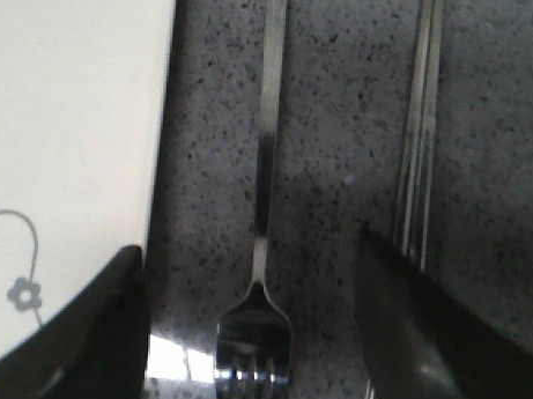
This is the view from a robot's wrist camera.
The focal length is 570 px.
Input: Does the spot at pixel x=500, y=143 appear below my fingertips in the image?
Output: no
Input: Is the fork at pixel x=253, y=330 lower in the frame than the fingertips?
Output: yes
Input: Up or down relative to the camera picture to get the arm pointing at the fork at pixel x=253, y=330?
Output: down
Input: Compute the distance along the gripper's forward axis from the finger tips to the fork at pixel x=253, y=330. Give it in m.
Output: 0.054 meters
